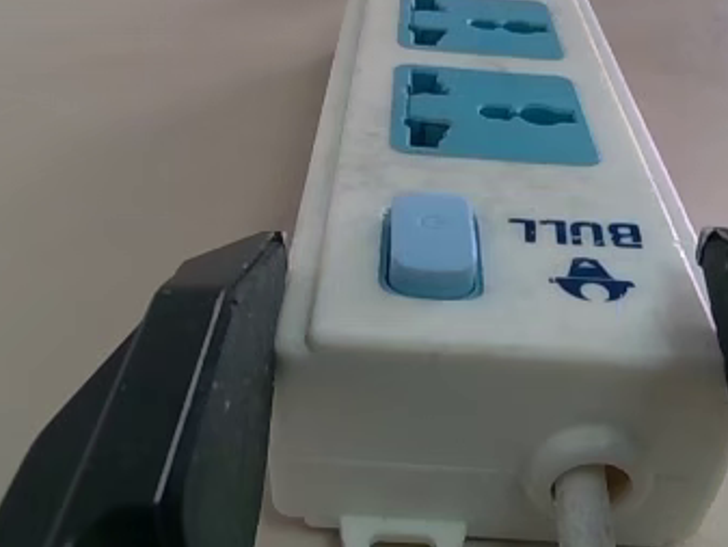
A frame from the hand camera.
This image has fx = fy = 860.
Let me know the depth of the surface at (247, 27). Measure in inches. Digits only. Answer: 9.6
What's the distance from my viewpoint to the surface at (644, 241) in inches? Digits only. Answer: 4.4
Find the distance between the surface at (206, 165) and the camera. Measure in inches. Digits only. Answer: 7.3
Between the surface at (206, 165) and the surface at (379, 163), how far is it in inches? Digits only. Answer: 2.7
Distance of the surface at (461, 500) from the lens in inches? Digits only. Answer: 4.4
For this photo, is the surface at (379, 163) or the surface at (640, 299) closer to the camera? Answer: surface at (640, 299)
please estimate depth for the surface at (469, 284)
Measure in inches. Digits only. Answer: 4.1
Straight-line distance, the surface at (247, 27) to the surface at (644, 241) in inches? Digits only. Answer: 6.5
